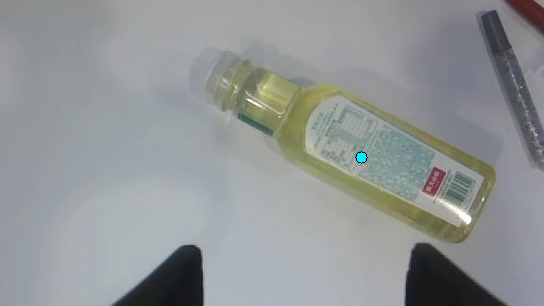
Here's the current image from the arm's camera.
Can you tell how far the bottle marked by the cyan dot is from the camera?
It's about 293 mm away.
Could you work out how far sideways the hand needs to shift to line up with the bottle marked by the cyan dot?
Roughly 39 mm to the right for the bottle marked by the cyan dot.
